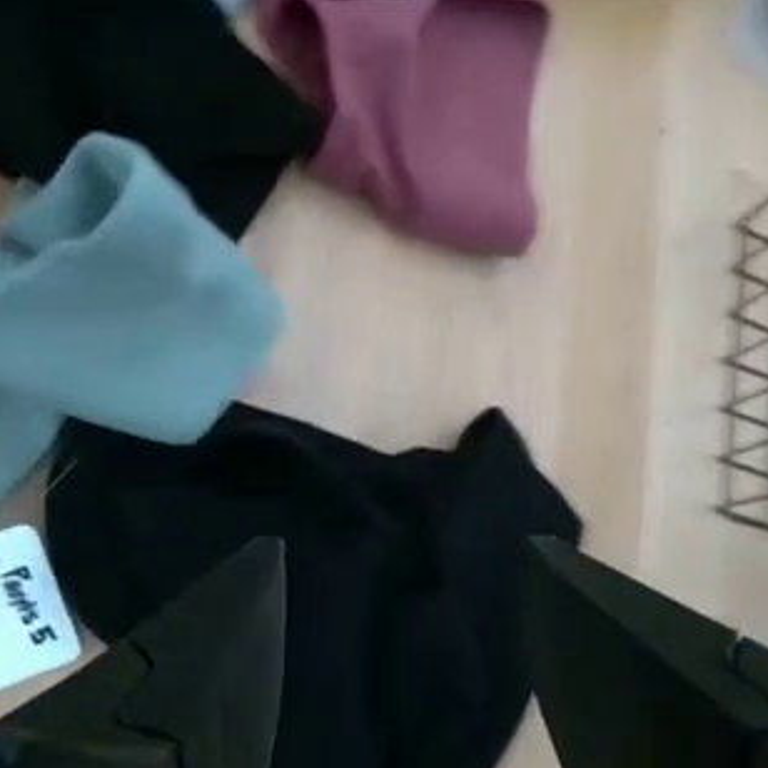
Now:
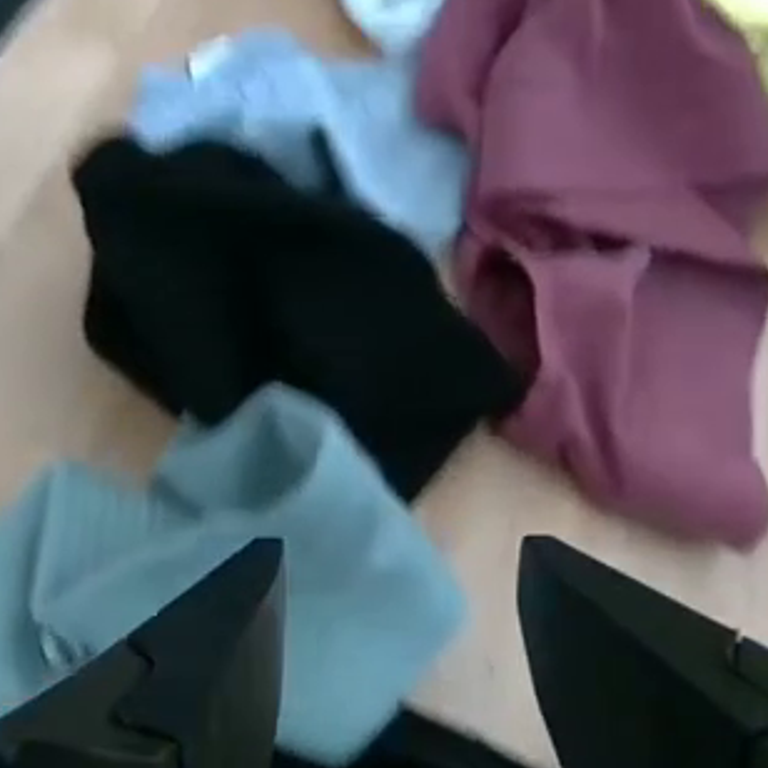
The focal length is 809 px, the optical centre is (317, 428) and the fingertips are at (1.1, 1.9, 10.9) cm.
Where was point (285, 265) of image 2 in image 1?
[90, 19]
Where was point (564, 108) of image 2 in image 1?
out of view
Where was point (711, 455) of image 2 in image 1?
[493, 178]
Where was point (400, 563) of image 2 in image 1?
[219, 279]
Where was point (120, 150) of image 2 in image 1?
out of view
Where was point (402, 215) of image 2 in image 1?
out of view
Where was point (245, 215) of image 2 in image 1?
out of view
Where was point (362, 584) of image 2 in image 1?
[183, 300]
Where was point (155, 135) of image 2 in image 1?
out of view
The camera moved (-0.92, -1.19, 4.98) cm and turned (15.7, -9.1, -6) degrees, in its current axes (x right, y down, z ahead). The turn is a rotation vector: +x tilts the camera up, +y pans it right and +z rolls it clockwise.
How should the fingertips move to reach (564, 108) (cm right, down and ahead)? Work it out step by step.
In image 1: out of view, so can't triangulate
Depth by eye: about 31.9 cm
Right of the camera = (x - centre x) * depth / focal length = (564 - 317) * 31.9 / 809 = 9.7 cm
Down from the camera = (y - centre y) * depth / focal length = (108 - 428) * 31.9 / 809 = -12.6 cm
Offset = (right, down, depth) - fingertips = (9.7, -12.6, 31.9) - (1.1, 1.9, 10.9) = (8.6, -14.5, 21.0) cm
Would closing now pinch that exact spot? no
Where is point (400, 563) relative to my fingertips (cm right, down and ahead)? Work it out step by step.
In image 1: (219, 279)
Lens distortion: small
Without the rotation = (219, 279) rotated by (-15.7, 9.1, 6) degrees = (353, 500)
Parallax in y = 500 - 563 = -63 px
Pixels from centre = 500 - 428 = 72 px
Depth = (focal length * move down - pixels from centre * move ahead) / parallax = (809 * (-1.19) - 72 * 4.98) / (-63) = (-962.71 - 358.56) / (-63) = -1321.27 / (-63) = 21.0 cm
Right of the camera = (x - centre x) * depth / focal length = (400 - 317) * 21.0 / 809 = 2.2 cm
Down from the camera = (y - centre y) * depth / focal length = (563 - 428) * 21.0 / 809 = 3.5 cm
Offset = (right, down, depth) - fingertips = (2.2, 3.5, 21.0) - (1.1, 1.9, 10.9) = (1.1, 1.6, 10.1) cm
Would closing now pinch that exact spot? no
